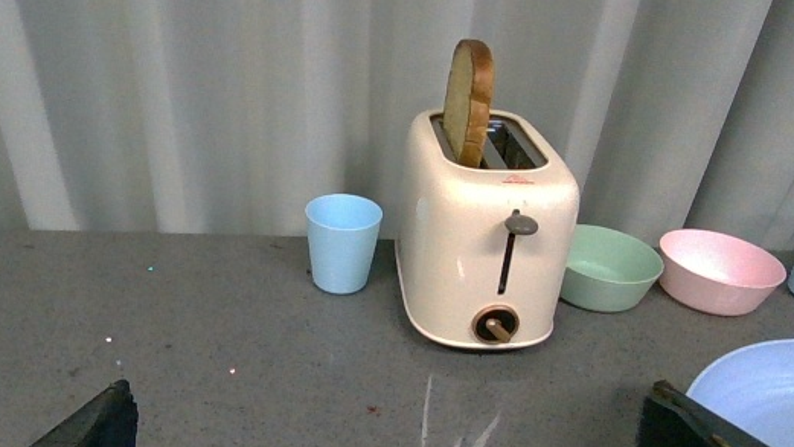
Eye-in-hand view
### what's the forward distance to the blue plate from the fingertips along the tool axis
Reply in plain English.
Approx. 23.8 cm.

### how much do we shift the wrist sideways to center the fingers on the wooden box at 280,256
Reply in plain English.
I can't answer that: there isn't a wooden box in the photo.

